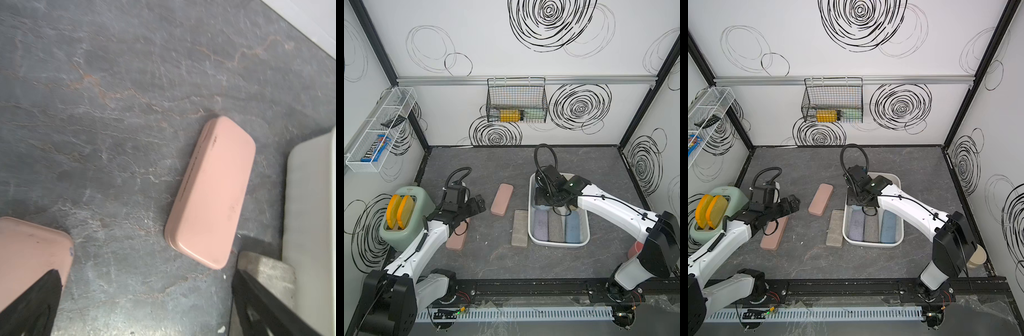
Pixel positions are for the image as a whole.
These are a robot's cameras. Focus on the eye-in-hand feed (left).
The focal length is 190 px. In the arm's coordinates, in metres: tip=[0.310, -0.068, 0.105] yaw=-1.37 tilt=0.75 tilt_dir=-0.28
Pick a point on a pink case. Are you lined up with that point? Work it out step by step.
Pink case: at (6, 270)
Going straight down, the gripper lands at: (107, 243)
Error right in the picture ≈ -0.076 m
Error up in the picture ≈ -0.007 m
Picture right, in the arm's axes = (cos(yaw), sin(yaw)) = (cos(-1.37), sin(-1.37)) = (0.199, -0.980)
Picture up, in the arm's axes = (-sin(yaw), cos(yaw)) = (0.980, 0.199)
Move = error right · picture right + error up · picture up = -0.076 · (0.199, -0.980) + (-0.007) · (0.980, 0.199) = (-0.022, 0.073) m
Target = tip + move = (0.310, -0.068) + (-0.022, 0.073) = (0.288, 0.005) m
Distance to move = √((-0.022)² + 0.073²) = 0.076 m
Lined up (within 0.02 m)? 0.076 ≥ 0.02, so no
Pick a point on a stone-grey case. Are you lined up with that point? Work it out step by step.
Stone-grey case: at (268, 273)
Going straight down, the gripper lands at: (107, 243)
Error right in the picture ≈ 0.179 m
Error up in the picture ≈ -0.038 m
Picture right, in the arm's axes = (cos(yaw), sin(yaw)) = (cos(-1.37), sin(-1.37)) = (0.199, -0.980)
Picture up, in the arm's axes = (-sin(yaw), cos(yaw)) = (0.980, 0.199)
Move = error right · picture right + error up · picture up = 0.179 · (0.199, -0.980) + (-0.038) · (0.980, 0.199) = (-0.002, -0.183) m
Target = tip + move = (0.310, -0.068) + (-0.002, -0.183) = (0.308, -0.251) m
Distance to move = √((-0.002)² + (-0.183)²) = 0.183 m
Lined up (within 0.02 m)? 0.183 ≥ 0.02, so no
